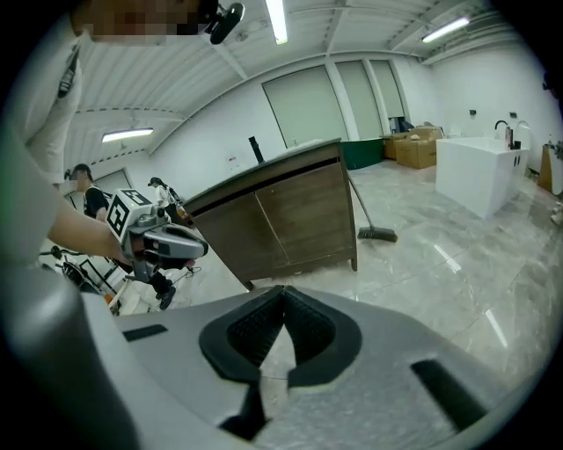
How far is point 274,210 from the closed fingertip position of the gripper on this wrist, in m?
0.493

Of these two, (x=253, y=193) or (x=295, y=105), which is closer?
(x=253, y=193)

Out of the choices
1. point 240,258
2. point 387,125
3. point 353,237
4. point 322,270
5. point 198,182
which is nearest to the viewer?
point 353,237

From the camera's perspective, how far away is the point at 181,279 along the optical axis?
52.41 inches

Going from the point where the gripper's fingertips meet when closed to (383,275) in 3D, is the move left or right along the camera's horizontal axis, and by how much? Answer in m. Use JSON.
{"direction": "right", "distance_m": 0.609}

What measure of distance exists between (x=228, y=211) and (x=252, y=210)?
0.117 m

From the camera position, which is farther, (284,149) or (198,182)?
(198,182)

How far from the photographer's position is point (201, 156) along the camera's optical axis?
10.373 feet

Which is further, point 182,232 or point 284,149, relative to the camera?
point 284,149

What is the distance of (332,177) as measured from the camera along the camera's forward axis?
1.640 feet

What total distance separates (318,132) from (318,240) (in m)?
3.200

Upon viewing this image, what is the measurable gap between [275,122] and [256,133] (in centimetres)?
52.9

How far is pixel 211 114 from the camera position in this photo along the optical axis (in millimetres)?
2631

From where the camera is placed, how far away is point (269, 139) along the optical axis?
2.933m

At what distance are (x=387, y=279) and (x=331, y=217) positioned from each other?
1.741 ft

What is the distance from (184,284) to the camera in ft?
4.081

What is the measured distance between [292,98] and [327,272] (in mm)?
3614

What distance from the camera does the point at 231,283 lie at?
1056mm

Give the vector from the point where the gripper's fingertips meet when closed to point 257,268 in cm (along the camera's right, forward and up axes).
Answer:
(-14.7, 67.9, -24.3)

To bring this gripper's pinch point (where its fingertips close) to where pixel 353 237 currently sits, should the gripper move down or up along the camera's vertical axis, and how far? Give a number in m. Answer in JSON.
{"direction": "down", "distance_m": 0.036}

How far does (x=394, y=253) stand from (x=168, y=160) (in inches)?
214.34

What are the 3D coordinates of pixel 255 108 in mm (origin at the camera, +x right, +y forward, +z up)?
(-634, 2579, 2656)

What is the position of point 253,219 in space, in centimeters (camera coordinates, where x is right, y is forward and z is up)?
(-13.4, 61.5, 0.5)

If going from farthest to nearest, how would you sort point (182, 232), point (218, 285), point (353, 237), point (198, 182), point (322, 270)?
point (198, 182) > point (218, 285) > point (322, 270) > point (353, 237) > point (182, 232)

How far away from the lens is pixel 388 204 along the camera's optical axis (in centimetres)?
118.5

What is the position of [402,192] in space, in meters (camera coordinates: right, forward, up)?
(1.432, 1.253, 0.339)

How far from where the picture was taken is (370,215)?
1.157m
